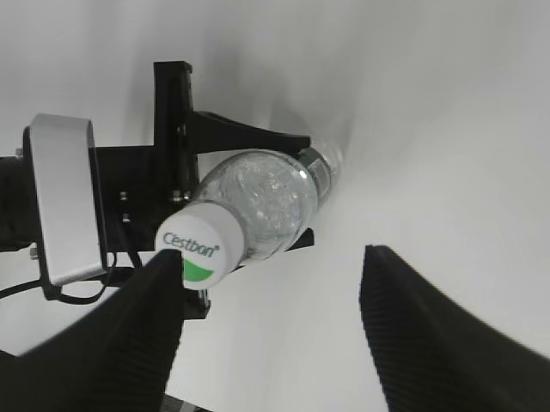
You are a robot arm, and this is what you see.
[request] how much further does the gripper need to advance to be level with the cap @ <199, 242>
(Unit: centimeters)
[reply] Around 4.6 cm to go.
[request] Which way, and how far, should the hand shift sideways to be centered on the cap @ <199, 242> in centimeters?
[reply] Roughly 2.8 cm to the left for the cap @ <199, 242>.
